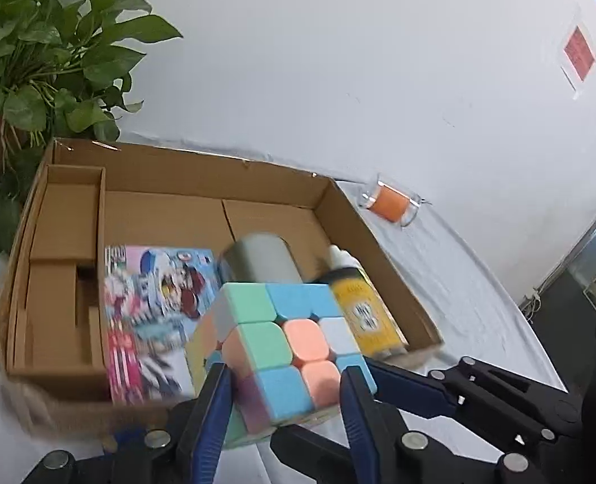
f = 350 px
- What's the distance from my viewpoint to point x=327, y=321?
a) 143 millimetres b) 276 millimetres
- a
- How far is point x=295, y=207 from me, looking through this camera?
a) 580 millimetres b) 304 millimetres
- a
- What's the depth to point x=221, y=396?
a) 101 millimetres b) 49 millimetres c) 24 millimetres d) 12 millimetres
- a
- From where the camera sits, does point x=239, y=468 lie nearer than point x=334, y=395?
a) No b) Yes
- a
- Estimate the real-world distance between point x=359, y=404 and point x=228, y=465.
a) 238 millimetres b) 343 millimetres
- a
